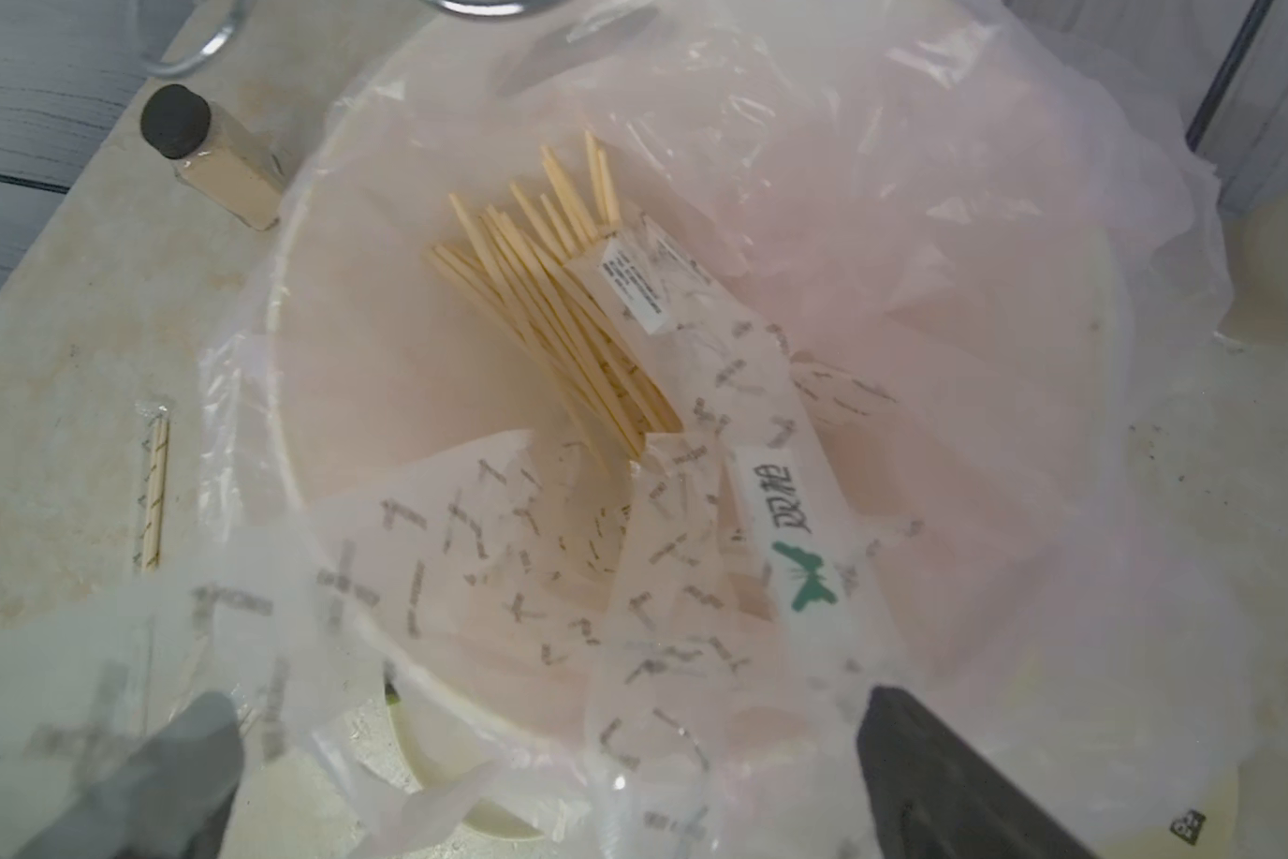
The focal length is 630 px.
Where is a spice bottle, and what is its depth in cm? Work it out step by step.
Position in the image: (220, 158)
Edge pixels: (192, 185), (241, 125)
Size in pixels = sqrt((241 - 192)^2 + (185 - 125)^2) = 77 px
Actual size: about 4.8 cm
Distance = focal length * actual size / size in pixels = 630 * 4.8 / 77 = 39.3 cm
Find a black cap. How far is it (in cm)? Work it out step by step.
Position in the image: (176, 115)
Edge pixels: (150, 99), (202, 143)
Size in pixels = sqrt((202 - 150)^2 + (143 - 99)^2) = 68 px
Actual size: about 4.3 cm
Distance = focal length * actual size / size in pixels = 630 * 4.3 / 68 = 39.8 cm
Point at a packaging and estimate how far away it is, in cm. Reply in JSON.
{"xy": [918, 241], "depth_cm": 15.9}
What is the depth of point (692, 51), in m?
0.175
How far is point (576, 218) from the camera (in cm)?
20.9
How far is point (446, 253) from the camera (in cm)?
20.2
